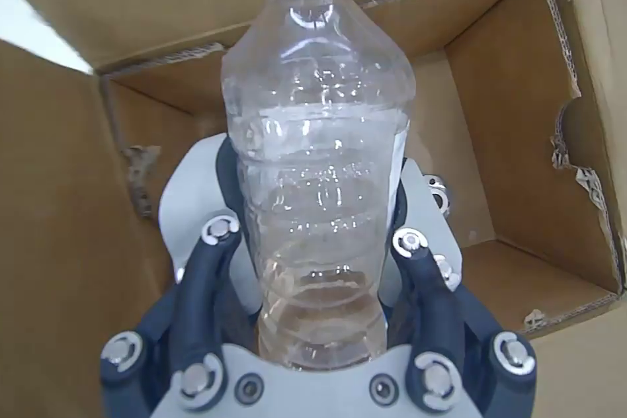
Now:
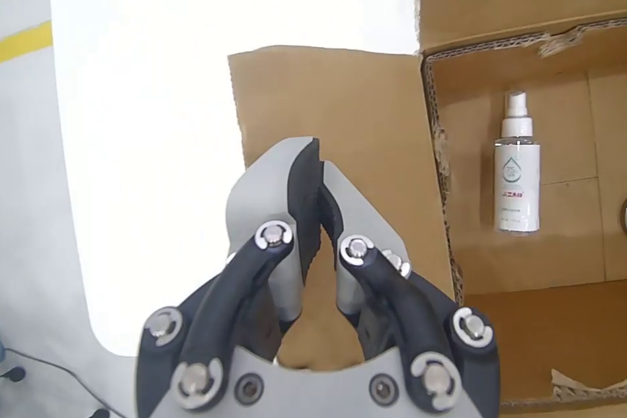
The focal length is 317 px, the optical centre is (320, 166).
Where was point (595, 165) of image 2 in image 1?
hidden
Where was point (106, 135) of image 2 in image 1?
out of view
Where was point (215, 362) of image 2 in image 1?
on the gripper
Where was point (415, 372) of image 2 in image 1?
on the gripper
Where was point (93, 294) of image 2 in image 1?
out of view
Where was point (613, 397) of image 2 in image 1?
hidden
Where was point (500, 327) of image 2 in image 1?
hidden
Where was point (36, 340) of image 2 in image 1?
out of view
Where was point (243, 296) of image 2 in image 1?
on the gripper
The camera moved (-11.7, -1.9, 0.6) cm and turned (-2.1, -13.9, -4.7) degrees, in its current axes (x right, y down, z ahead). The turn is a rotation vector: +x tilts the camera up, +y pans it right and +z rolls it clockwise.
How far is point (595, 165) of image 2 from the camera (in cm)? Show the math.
Same point in image 1: hidden, so can't triangulate
Depth ~ 31.2 cm
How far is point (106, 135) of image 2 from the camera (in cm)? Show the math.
Same point in image 1: out of view, so can't triangulate
Depth ~ 42.7 cm
